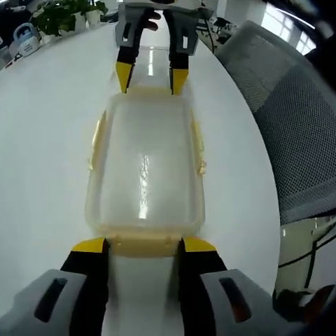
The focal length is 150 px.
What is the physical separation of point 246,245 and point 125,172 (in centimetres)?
15.2

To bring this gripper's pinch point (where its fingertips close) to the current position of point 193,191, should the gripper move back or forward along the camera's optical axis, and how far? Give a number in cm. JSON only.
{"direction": "forward", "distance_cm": 2.5}

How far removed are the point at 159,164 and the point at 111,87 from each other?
0.16 m

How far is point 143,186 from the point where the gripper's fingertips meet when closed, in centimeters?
3.8

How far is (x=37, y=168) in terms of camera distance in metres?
0.13

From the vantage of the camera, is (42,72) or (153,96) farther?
(42,72)

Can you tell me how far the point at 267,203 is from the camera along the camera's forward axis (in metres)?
0.15

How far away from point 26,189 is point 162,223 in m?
0.17

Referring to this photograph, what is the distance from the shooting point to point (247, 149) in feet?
0.59

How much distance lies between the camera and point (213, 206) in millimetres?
144

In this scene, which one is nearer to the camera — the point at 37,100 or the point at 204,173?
the point at 204,173

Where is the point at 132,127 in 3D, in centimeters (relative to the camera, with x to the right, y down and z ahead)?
(-3.9, -4.7, 16.1)

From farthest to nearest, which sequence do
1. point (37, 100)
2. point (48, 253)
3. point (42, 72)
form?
point (42, 72)
point (37, 100)
point (48, 253)

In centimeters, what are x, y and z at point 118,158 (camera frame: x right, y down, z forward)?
(-5.1, -1.0, 14.5)

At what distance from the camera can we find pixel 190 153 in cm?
15.9

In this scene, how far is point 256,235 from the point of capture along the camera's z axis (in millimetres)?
135

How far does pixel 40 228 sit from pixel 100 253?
0.10 m

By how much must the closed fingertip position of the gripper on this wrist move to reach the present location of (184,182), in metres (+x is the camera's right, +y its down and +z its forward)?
(0.034, -0.036, 0.026)

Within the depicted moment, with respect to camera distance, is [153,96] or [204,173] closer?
[204,173]

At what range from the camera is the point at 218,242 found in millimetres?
129

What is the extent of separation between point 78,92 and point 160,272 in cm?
28.0

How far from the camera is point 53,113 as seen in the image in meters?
0.17

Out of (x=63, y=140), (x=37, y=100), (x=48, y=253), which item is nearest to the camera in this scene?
(x=48, y=253)

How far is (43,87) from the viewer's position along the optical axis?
0.653 ft

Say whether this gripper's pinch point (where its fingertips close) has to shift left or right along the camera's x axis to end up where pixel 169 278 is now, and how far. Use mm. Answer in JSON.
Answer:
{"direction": "right", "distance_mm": 22}

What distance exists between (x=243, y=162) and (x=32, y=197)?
26.3cm

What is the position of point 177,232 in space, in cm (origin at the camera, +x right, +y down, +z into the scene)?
(0.9, 5.5, 12.1)
